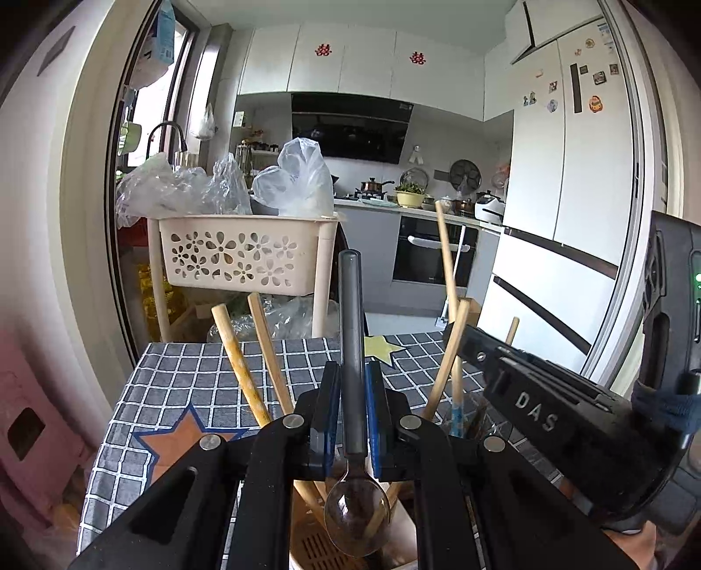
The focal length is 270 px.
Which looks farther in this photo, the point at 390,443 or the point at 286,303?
the point at 286,303

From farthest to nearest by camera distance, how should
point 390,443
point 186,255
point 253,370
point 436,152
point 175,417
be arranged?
point 436,152 → point 186,255 → point 253,370 → point 175,417 → point 390,443

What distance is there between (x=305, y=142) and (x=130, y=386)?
1.767 feet

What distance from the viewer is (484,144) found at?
195.6cm

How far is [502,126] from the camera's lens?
153.3cm

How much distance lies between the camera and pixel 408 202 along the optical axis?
5.854 ft

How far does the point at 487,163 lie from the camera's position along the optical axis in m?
2.025

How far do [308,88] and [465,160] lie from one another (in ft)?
4.745

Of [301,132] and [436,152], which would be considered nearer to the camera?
[301,132]

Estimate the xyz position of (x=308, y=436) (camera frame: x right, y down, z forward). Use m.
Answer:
(-0.014, 0.042, 0.076)

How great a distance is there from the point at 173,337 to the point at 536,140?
157.3cm

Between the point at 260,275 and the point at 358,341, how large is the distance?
396 mm

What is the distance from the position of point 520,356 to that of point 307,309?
425 millimetres

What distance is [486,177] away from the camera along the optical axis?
81.68 inches

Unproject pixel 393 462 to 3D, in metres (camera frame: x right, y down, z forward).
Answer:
(0.012, 0.048, 0.069)

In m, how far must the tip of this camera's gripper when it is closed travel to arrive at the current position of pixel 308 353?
0.356

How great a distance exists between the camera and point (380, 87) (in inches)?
57.46

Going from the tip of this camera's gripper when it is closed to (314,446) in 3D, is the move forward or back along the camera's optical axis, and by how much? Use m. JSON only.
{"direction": "back", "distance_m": 0.059}

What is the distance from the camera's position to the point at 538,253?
0.981 m

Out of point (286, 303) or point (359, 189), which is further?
point (359, 189)

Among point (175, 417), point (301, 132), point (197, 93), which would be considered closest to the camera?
point (175, 417)

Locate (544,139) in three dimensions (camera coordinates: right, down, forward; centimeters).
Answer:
(86.8, -72.9, 83.7)

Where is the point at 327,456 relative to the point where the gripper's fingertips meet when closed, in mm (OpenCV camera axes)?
(-8, 11, -60)

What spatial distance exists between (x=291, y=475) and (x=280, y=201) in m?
0.498

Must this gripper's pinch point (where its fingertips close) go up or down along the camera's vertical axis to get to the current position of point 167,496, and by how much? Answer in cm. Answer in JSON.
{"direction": "down", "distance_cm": 1.6}

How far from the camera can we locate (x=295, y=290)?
0.486 meters

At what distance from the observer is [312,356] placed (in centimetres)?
46.6
